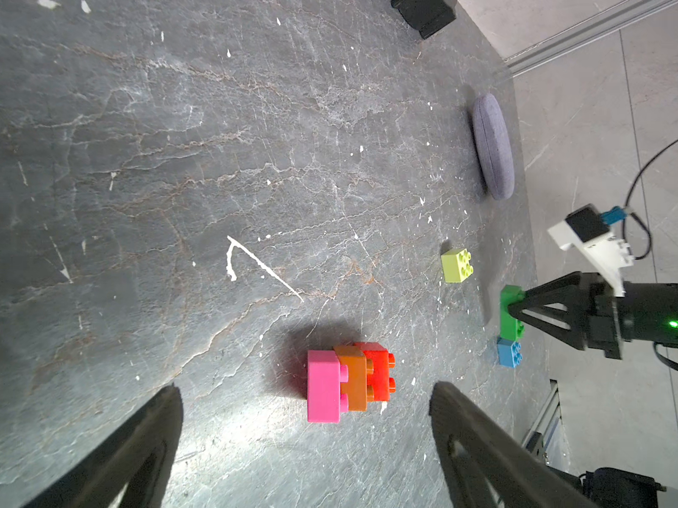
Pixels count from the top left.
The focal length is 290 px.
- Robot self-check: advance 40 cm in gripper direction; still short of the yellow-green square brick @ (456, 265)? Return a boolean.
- false
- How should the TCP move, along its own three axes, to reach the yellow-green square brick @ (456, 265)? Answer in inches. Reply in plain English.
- Measured from the fingertips in the gripper's own frame, the yellow-green square brick @ (456, 265) lies 6.9 in to the right, 3.4 in down and 8.9 in forward.
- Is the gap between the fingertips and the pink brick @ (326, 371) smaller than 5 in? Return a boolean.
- true
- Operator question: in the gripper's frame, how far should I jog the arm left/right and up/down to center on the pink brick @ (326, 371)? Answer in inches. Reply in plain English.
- Aligning the claw with the pink brick @ (326, 371) in the end effector's frame takes 0.5 in to the right and 2.1 in down.
